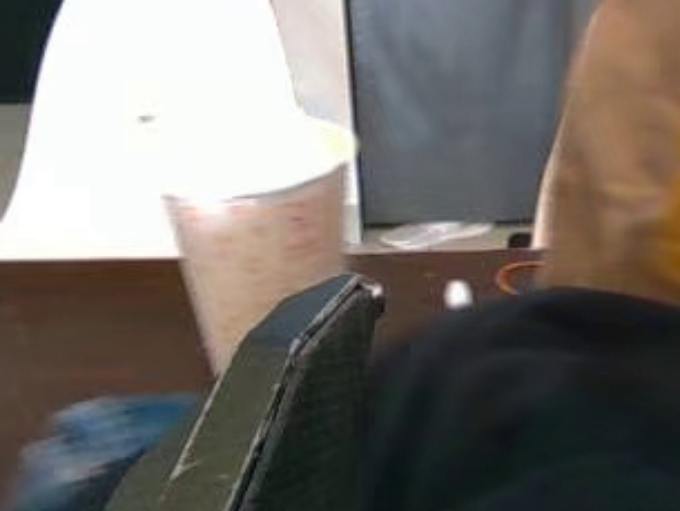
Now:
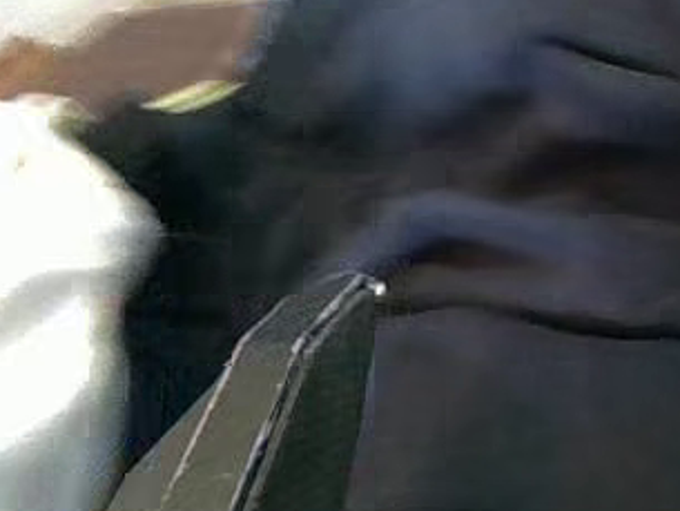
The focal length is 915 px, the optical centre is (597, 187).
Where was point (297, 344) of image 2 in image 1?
on the gripper
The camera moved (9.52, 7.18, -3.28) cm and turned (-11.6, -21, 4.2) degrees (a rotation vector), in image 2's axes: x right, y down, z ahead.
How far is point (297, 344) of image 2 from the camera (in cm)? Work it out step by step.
Match in image 1: it moves with the camera, so can't triangulate
Depth by eye ≈ 8.6 cm
